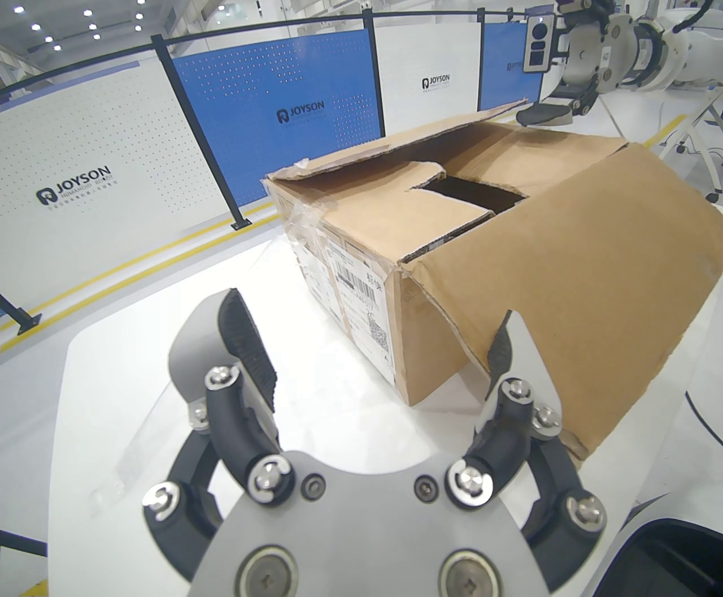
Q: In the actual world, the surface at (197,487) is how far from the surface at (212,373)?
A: 0.031 meters
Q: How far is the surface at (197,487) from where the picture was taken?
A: 0.071 meters
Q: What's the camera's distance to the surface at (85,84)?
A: 1.260 meters
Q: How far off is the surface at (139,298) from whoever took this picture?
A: 1.583 meters
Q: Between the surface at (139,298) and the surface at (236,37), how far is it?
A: 1.694 meters
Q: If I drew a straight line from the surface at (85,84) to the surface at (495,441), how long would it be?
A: 2.262 meters
